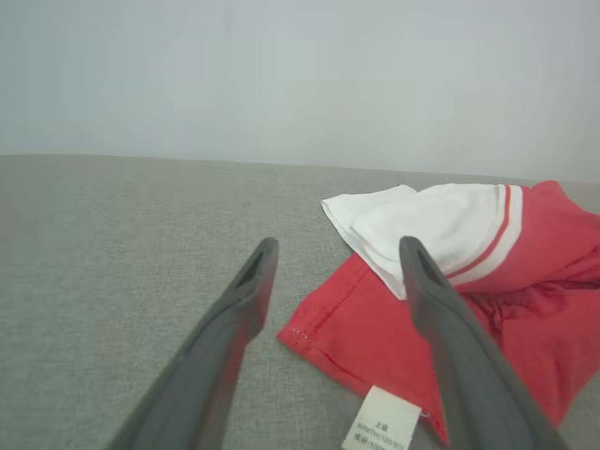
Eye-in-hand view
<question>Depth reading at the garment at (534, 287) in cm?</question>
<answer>~17.7 centimeters.</answer>
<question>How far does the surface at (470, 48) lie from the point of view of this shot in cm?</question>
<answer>~47.4 centimeters.</answer>
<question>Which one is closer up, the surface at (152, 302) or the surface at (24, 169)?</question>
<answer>The surface at (152, 302).</answer>
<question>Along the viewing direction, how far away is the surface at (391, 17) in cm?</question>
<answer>~44.8 centimeters.</answer>
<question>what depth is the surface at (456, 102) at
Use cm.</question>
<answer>~51.7 centimeters.</answer>
